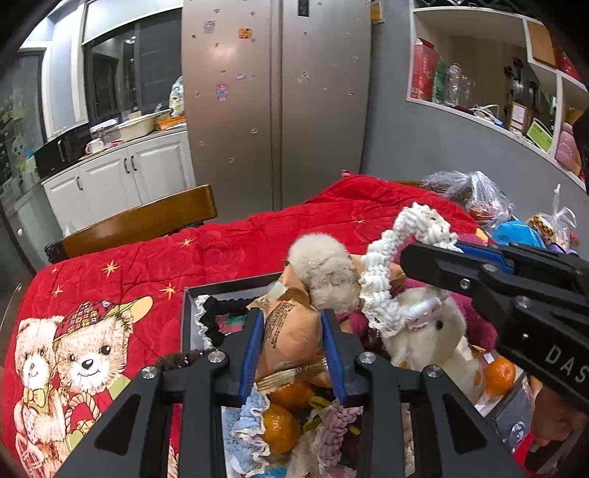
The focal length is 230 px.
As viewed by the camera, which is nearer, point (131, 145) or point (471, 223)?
point (471, 223)

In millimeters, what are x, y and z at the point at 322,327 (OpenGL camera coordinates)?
(17, -38, -111)

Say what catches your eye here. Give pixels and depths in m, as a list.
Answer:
- snack bag (290, 331): 0.104 m
- tray (185, 313): 0.179 m

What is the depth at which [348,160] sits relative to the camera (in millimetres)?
1137

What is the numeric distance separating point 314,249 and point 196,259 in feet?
0.554

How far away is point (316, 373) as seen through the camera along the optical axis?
0.124 meters

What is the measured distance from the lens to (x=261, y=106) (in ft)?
2.797

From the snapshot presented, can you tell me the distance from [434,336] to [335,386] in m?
0.075

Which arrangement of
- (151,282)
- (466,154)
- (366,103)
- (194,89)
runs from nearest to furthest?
(151,282), (466,154), (194,89), (366,103)

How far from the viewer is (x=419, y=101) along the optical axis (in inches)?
27.15

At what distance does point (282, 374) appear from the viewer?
0.377ft

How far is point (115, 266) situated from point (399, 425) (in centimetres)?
36.4

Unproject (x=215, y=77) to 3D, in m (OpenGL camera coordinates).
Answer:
(-0.313, 0.749, -0.702)

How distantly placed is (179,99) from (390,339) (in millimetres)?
1631

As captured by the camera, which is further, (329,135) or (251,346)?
(329,135)

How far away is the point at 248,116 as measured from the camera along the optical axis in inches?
34.17

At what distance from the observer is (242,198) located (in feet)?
3.715

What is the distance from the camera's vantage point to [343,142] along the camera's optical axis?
1.064m
